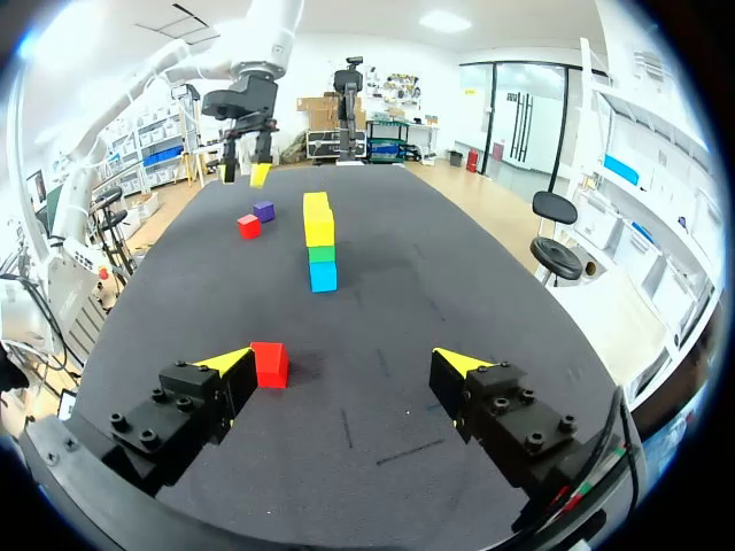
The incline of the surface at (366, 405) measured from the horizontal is 0 degrees.
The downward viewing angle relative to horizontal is 39 degrees.
